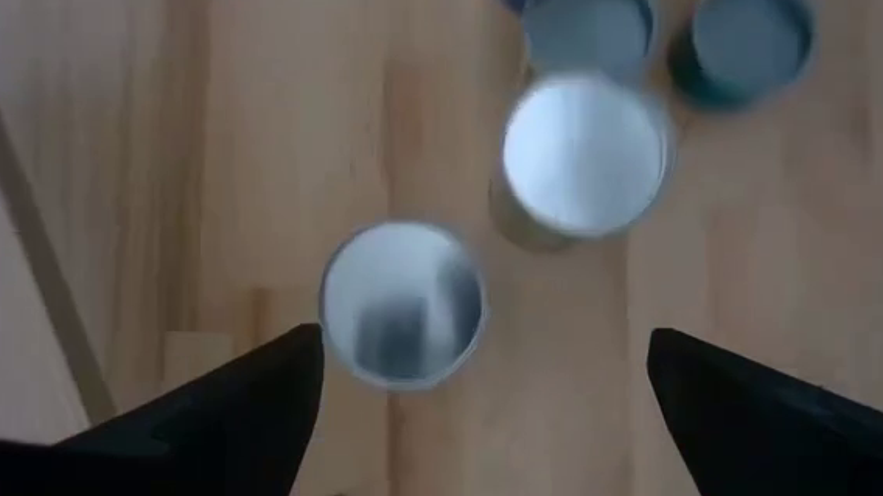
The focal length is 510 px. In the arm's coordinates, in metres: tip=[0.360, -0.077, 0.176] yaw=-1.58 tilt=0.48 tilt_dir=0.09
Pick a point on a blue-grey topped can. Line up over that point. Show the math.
Blue-grey topped can: at (401, 305)
Where the gripper would land: (489, 341)
Error right in the picture ≈ -0.035 m
Error up in the picture ≈ 0.016 m
Picture right, in the arm's axes = (cos(yaw), sin(yaw)) = (cos(-1.58), sin(-1.58)) = (-0.009, -1.000)
Picture up, in the arm's axes = (-sin(yaw), cos(yaw)) = (1.000, -0.009)
Move = error right × picture right + error up × picture up = -0.035 × (-0.009, -1.000) + 0.016 × (1.000, -0.009) = (0.016, 0.035) m
Goal = tip + move = (0.360, -0.077) + (0.016, 0.035) = (0.376, -0.042) m
Distance to move = √(0.016² + 0.035²) = 0.038 m
Lined up before moving (within 0.02 m)? 0.038 ≥ 0.02, so no
